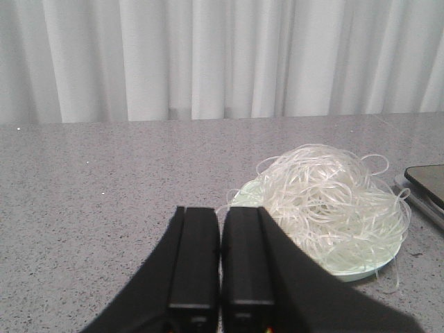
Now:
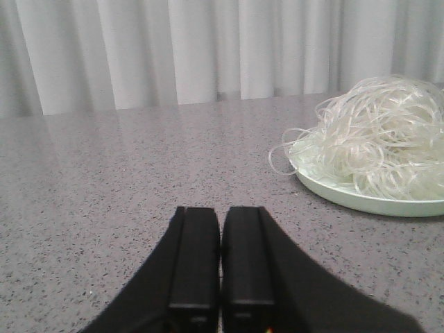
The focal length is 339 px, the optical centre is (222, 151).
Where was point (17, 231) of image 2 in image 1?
out of view
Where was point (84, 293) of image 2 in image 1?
out of view
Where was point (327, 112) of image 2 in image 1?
[267, 176]
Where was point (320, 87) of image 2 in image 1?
[266, 110]
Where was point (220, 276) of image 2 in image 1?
on the gripper
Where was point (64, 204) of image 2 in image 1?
[11, 256]
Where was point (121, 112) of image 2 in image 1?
[69, 126]
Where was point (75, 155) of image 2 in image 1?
[20, 187]
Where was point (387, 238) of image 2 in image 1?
hidden
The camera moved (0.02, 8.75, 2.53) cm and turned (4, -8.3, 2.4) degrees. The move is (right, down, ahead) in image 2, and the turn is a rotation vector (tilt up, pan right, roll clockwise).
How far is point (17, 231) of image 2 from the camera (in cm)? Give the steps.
Same point in image 1: out of view, so can't triangulate
Estimated depth ≈ 30.6 cm
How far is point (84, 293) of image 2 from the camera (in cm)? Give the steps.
Same point in image 1: out of view, so can't triangulate
Estimated depth ≈ 22.7 cm
